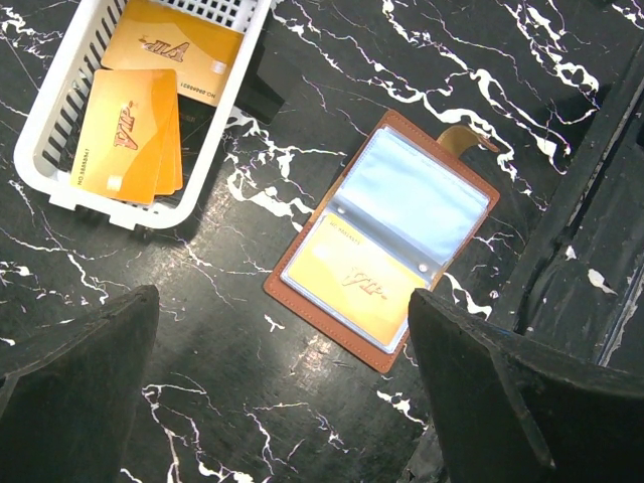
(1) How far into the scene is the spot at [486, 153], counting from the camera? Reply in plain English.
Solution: The range from the camera to the spot at [486, 153] is 0.360 m.
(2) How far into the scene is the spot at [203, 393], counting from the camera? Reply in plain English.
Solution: The range from the camera to the spot at [203, 393] is 0.276 m.
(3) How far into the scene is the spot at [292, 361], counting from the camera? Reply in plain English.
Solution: The range from the camera to the spot at [292, 361] is 0.294 m.
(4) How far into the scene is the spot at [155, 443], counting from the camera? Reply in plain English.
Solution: The range from the camera to the spot at [155, 443] is 0.264 m.
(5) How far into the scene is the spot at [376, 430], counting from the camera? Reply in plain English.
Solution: The range from the camera to the spot at [376, 430] is 0.300 m.
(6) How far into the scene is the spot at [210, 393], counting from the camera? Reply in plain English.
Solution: The range from the camera to the spot at [210, 393] is 0.277 m.
